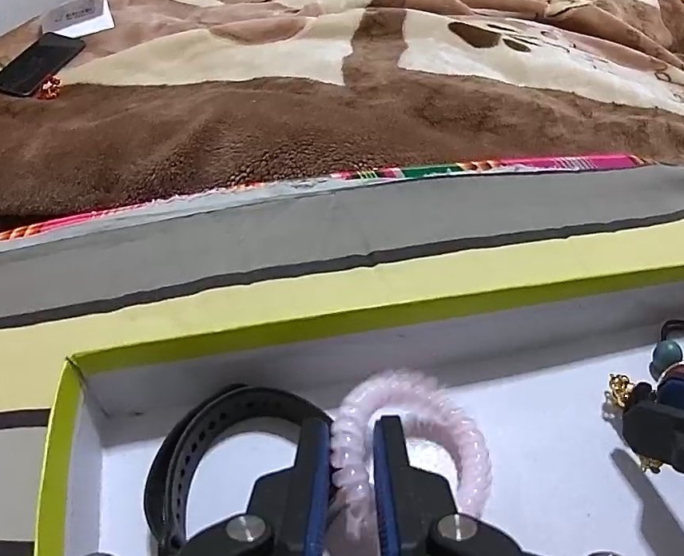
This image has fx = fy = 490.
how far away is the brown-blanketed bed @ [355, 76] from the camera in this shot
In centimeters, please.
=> 53.0 centimeters.
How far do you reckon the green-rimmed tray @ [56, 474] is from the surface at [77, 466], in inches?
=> 0.5 inches.
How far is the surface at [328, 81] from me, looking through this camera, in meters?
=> 0.521 meters.
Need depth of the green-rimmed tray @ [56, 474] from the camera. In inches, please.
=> 4.3 inches.
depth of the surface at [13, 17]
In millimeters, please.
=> 1205 millimeters.
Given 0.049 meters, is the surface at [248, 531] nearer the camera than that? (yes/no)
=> No.
